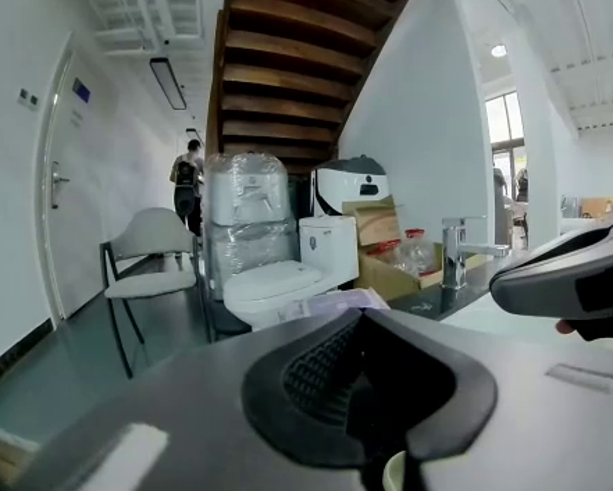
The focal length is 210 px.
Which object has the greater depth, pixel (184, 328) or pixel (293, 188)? pixel (293, 188)
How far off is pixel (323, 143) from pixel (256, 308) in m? approx. 2.04 m
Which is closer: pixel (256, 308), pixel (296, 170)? pixel (256, 308)
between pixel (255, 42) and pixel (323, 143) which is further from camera pixel (323, 143)
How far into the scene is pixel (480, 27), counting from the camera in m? approx. 0.99 m
